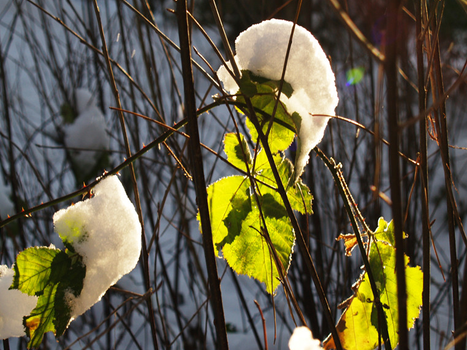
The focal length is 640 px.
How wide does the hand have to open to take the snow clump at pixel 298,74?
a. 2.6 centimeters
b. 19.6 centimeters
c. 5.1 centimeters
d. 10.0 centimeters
c. 5.1 centimeters
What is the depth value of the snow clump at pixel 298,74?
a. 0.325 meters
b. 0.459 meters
a. 0.325 meters
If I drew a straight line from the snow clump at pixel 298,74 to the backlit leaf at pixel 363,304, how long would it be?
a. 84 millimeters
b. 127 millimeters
b. 127 millimeters
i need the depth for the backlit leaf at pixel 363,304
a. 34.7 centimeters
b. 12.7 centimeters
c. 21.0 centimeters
a. 34.7 centimeters
